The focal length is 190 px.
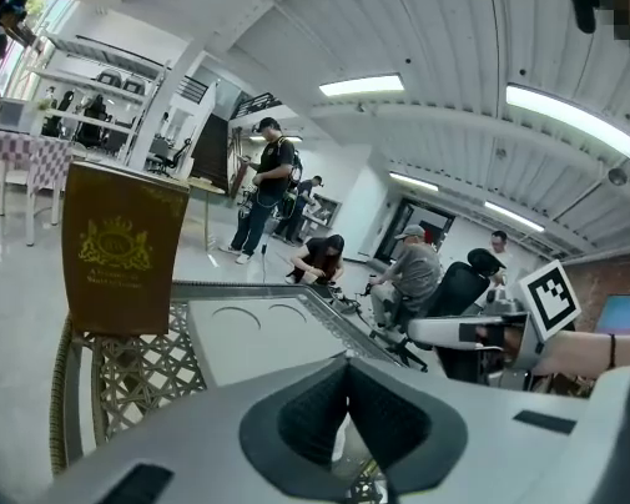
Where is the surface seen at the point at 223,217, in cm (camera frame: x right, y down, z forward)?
(-178.9, -67.8, 359.2)

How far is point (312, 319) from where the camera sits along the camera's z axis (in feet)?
1.27

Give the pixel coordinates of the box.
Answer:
(117, 245)

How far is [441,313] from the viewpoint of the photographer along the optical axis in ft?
3.69

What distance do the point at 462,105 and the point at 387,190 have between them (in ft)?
9.92

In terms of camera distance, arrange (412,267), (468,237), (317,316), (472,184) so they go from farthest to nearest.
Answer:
(468,237), (472,184), (412,267), (317,316)

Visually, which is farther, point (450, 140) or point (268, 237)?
point (268, 237)

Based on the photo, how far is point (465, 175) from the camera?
9.173 ft

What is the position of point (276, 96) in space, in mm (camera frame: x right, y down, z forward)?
(-802, -2868, 2992)

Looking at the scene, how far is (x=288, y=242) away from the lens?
13.466 ft

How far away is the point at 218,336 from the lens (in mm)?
249

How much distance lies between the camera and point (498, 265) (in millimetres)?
858

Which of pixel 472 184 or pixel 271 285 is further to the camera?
pixel 472 184

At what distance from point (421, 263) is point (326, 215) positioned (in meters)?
3.05

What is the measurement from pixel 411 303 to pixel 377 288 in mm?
461

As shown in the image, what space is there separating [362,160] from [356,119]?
0.94 metres

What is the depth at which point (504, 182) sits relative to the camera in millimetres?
2165

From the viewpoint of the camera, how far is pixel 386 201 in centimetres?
466.6
